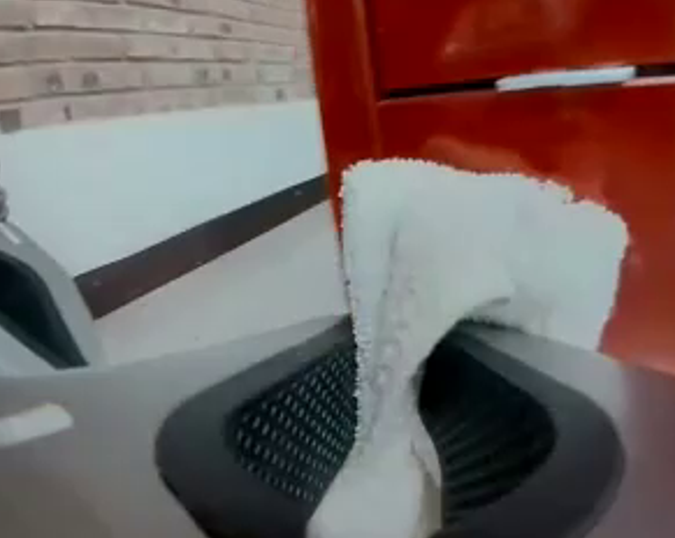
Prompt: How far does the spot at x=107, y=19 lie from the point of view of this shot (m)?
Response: 0.539 meters

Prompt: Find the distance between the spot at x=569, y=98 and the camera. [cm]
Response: 7.4 centimeters

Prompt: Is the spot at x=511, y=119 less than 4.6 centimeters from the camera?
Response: no

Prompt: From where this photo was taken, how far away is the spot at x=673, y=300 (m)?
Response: 0.084 meters

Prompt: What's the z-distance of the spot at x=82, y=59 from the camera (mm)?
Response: 532 millimeters

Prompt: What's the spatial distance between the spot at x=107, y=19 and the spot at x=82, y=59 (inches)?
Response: 3.9 inches

